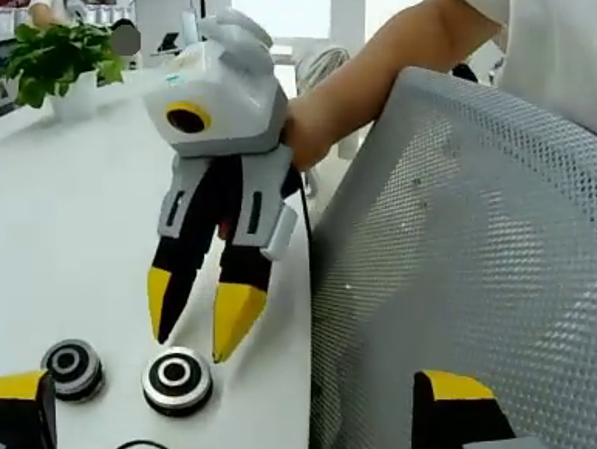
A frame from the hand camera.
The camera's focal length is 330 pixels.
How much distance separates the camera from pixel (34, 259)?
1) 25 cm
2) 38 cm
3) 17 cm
1
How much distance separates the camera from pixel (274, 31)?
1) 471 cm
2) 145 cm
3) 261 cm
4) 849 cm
1
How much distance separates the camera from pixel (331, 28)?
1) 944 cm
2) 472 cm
2
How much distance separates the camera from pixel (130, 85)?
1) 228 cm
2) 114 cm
2
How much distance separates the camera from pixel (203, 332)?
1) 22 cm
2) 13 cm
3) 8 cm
1
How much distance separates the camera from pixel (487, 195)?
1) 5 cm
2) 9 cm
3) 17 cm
3
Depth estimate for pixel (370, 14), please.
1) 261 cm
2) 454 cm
2
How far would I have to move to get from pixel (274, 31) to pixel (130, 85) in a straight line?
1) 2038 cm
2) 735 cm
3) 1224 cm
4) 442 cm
4
